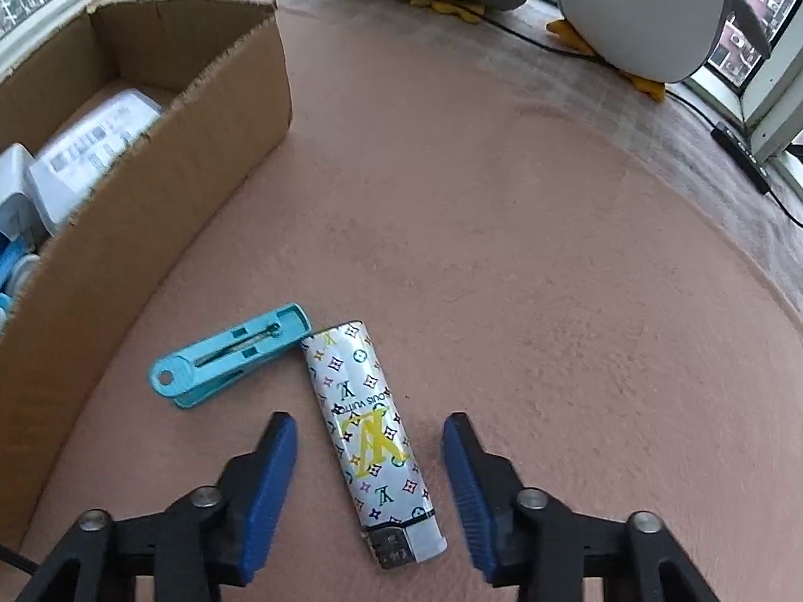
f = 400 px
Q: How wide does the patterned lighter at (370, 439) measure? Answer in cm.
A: about 2.3 cm
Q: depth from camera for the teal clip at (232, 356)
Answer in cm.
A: about 11.7 cm
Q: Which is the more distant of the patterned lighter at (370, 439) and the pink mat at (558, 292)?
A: the pink mat
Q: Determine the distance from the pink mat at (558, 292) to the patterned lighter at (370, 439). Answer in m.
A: about 0.095 m
